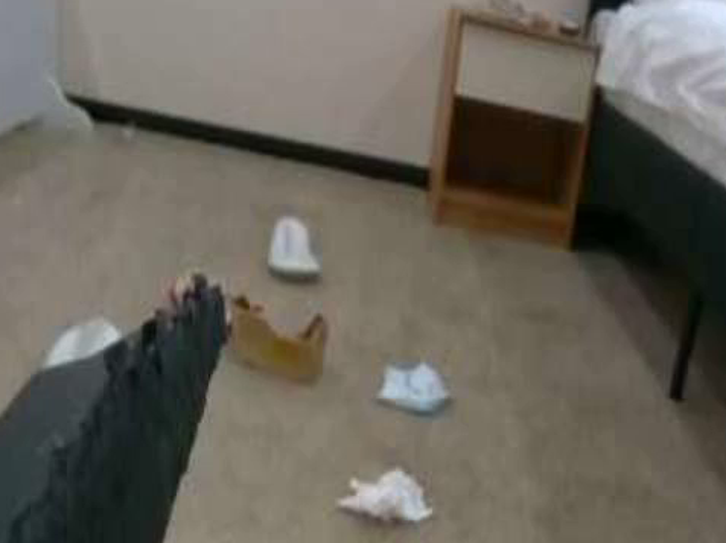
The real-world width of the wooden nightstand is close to forty-two centimetres.
